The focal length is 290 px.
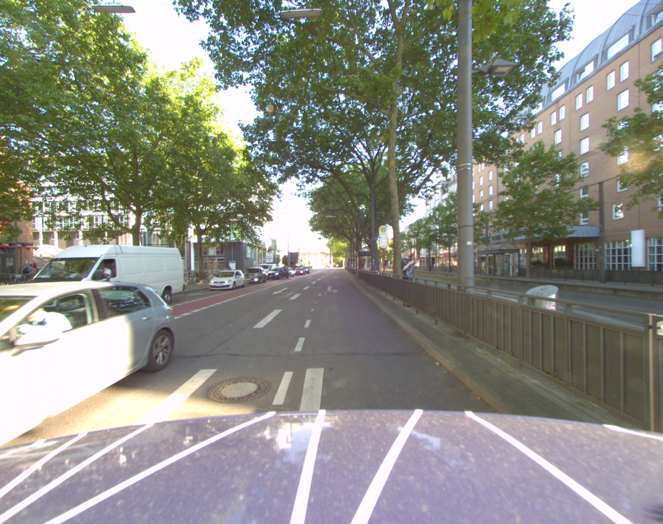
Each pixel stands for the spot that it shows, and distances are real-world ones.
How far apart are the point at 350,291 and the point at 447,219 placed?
25.1 meters

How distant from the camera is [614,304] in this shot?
1179cm

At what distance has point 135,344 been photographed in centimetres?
375

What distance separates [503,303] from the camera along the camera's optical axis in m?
3.85

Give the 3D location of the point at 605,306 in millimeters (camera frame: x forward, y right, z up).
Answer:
(11282, 10478, -1722)

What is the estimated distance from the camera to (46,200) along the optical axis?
19.7m

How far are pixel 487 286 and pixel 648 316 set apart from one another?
41.0ft

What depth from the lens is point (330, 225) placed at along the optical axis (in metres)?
44.7

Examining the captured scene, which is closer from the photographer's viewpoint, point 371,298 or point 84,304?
point 84,304

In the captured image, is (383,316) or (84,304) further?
(383,316)

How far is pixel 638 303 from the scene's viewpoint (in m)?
12.0

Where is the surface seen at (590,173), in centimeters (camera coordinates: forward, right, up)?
(3368, 2936, 1006)

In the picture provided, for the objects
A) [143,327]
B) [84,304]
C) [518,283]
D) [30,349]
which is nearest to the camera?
[30,349]

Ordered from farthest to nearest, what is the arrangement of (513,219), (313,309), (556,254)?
(556,254) > (513,219) > (313,309)

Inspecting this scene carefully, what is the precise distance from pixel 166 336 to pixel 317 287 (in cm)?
1662

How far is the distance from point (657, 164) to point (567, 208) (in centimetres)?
1196

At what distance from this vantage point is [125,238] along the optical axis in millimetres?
62916

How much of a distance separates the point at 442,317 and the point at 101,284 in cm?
984

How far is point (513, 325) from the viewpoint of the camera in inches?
142

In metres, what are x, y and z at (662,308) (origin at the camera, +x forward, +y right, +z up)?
(10.55, 11.79, -1.68)

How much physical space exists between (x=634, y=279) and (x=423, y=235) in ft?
134

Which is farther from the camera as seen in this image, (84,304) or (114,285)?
(114,285)

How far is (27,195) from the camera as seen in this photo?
2150 centimetres
